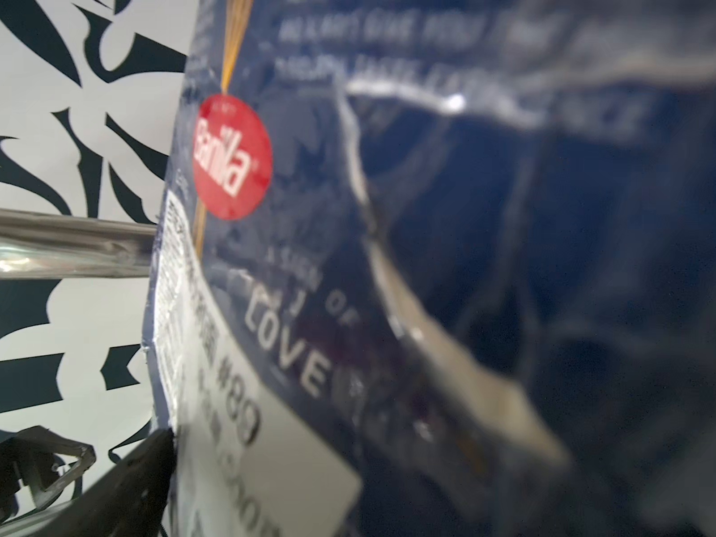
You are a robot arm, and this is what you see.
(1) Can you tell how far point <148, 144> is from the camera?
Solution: roughly 431 millimetres
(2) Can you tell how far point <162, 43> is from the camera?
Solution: roughly 394 millimetres
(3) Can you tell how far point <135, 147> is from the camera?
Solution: roughly 420 millimetres
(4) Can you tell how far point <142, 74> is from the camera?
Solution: roughly 393 millimetres
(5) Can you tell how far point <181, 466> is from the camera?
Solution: roughly 80 millimetres
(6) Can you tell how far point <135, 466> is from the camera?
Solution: roughly 70 millimetres
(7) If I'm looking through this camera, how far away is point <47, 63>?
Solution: roughly 326 millimetres
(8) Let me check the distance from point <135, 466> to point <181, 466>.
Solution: roughly 12 millimetres
